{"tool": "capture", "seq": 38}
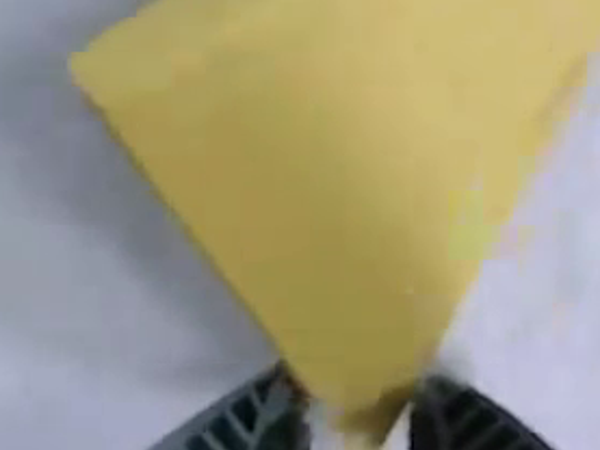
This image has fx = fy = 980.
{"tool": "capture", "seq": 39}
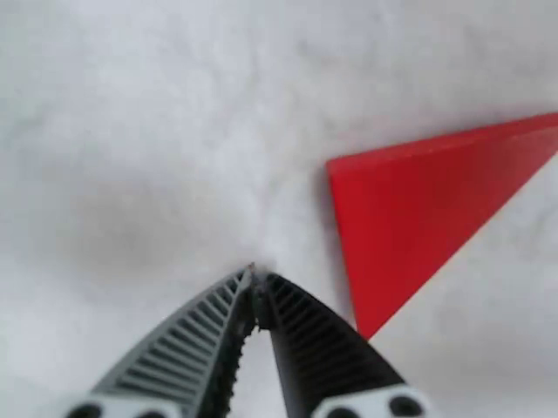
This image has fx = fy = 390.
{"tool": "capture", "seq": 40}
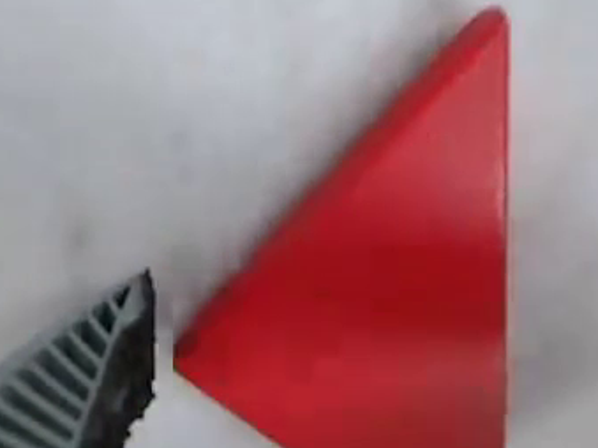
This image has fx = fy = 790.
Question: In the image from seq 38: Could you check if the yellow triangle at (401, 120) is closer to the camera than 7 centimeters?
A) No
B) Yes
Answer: A)

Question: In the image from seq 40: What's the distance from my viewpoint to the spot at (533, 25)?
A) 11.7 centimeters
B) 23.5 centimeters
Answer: A)

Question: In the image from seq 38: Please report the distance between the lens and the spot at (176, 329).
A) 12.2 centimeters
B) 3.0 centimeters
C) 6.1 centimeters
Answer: A)

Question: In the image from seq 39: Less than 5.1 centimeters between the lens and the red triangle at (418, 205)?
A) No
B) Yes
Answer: A)

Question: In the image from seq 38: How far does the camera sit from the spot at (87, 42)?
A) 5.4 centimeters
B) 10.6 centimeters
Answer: B)

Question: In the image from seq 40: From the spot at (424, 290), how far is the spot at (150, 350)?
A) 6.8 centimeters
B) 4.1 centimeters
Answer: B)

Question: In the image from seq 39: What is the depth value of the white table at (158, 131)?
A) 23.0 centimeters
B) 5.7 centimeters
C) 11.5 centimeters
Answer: C)

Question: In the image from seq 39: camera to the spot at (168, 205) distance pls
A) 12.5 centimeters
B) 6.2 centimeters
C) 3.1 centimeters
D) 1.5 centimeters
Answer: A)

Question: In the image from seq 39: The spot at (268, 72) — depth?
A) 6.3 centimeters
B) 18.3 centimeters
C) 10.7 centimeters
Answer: C)

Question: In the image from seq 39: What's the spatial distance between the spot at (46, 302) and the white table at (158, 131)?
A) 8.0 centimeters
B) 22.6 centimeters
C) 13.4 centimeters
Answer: A)

